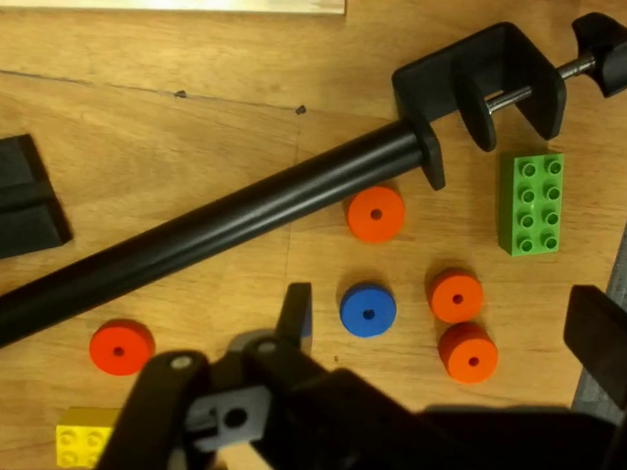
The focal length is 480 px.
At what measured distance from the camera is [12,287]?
306 mm

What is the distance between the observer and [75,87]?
27.1 cm

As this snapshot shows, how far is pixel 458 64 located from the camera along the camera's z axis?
0.24 m

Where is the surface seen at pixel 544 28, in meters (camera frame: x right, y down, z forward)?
(0.132, -0.118, 0.265)

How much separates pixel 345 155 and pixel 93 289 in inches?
6.08

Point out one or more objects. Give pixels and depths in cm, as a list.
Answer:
- blue circle [368, 305]: 30.8 cm
- orange disc [450, 294]: 30.9 cm

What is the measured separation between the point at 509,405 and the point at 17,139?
361 millimetres

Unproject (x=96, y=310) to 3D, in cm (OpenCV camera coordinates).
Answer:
(-13.6, 4.8, 31.4)

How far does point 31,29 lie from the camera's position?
0.26m

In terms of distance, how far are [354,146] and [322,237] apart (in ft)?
0.25

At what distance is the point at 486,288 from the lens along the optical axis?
32.0 centimetres

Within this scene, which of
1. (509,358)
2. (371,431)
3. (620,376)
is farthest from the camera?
(509,358)

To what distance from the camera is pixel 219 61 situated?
0.878ft

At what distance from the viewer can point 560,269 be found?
0.32 meters

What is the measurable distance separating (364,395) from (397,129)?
0.569 feet

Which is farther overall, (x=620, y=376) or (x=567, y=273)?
(x=567, y=273)

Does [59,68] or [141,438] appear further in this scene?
[59,68]

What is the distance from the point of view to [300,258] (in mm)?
309
